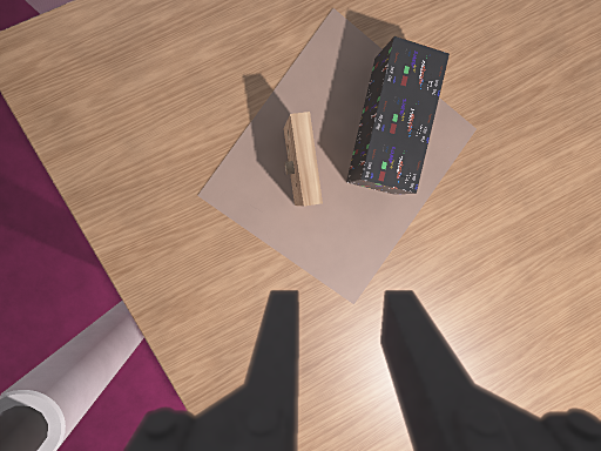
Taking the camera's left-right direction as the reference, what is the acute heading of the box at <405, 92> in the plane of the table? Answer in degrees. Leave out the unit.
77
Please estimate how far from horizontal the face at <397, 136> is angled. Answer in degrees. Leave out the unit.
0
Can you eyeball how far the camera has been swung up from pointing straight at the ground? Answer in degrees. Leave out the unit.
9
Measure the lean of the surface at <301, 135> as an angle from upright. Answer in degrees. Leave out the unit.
90
